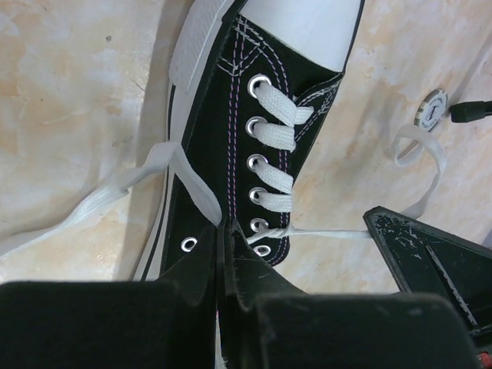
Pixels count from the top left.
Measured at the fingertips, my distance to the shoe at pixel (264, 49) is 7.6cm.
